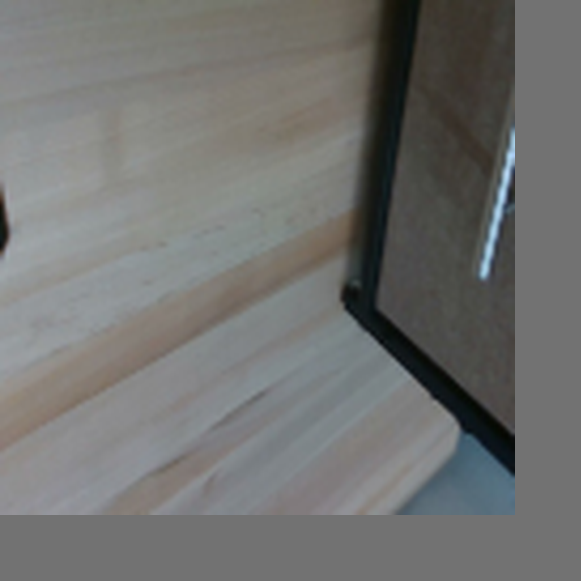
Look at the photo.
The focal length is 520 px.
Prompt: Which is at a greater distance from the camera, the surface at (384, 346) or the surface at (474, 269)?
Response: It's the surface at (384, 346).

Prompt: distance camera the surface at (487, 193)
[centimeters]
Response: 37.1 cm.

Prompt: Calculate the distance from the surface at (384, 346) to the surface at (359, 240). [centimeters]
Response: I'd say 7.7 cm.

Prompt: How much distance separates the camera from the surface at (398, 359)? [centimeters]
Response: The surface at (398, 359) sits about 46.2 cm away.

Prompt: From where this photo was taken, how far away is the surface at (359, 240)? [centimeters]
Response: Its depth is about 49.0 cm.

